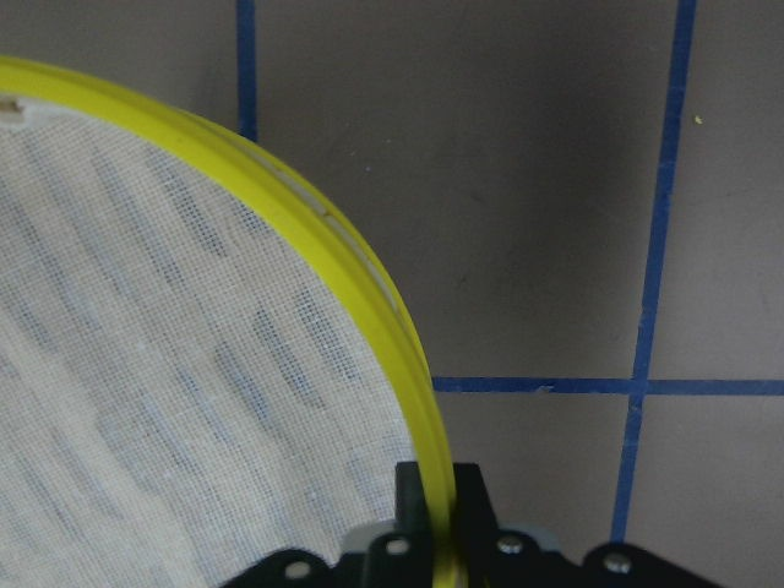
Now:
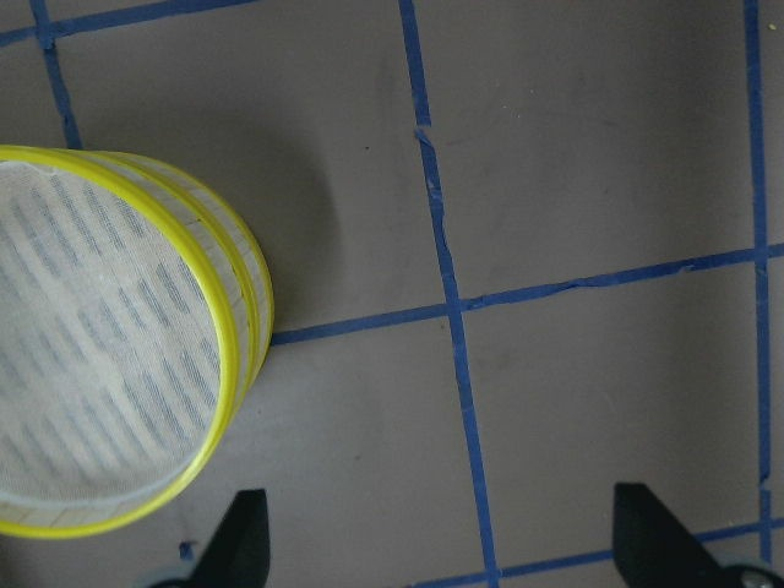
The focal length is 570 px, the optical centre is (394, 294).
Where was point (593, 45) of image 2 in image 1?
[473, 100]
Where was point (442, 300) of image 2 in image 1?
hidden
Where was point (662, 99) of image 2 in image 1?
[547, 182]
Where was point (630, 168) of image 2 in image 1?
[495, 257]
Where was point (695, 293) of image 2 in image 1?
[551, 418]
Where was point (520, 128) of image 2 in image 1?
[367, 182]
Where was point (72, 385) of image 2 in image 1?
out of view
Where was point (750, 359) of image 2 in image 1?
[605, 506]
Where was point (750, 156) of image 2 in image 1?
[644, 271]
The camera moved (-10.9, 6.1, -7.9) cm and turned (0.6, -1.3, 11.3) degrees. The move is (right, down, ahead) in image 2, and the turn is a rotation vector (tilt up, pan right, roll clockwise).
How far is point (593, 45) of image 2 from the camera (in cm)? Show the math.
Match in image 1: (473, 100)
Lens distortion: small
With the camera's turn undone = (473, 100) rotated by (-0.6, 1.3, -11.3) degrees = (447, 93)
Parallax in x = 447 − 593 = -146 px
Pixels from centre = 447 − 394 = 53 px
Depth = (focal length × move right − pixels from centre × move ahead) ÷ parallax = (570 × (-10.9) − 53 × (-7.9)) ÷ (-146) = (-6213 − (-418.7)) ÷ (-146) = -5794.3 ÷ (-146) = 39.7 cm
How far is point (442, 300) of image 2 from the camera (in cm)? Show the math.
Match in image 1: hidden, so can't triangulate
Estimated depth ≈ 42.9 cm
